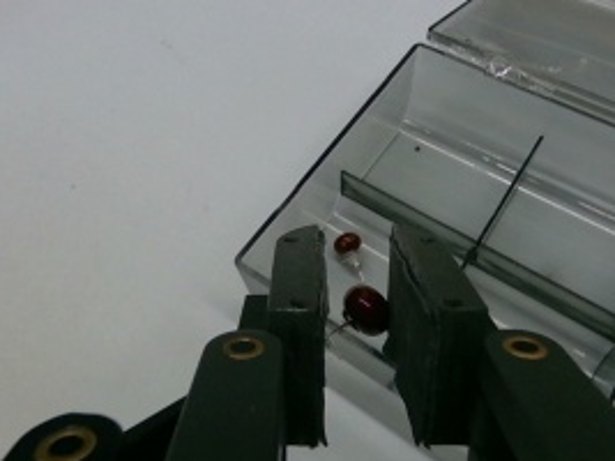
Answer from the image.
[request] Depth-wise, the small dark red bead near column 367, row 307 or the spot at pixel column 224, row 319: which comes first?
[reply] The small dark red bead near column 367, row 307 is nearer.
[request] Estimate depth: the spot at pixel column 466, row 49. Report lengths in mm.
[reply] Its depth is about 201 millimeters.
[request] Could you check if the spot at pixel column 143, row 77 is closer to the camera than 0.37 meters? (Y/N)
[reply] Y
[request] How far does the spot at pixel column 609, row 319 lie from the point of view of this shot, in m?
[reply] 0.178 meters, roughly.
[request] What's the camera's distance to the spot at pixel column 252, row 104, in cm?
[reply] The camera is 25.7 centimeters from the spot at pixel column 252, row 104.
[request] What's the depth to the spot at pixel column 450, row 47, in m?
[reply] Around 0.203 meters.
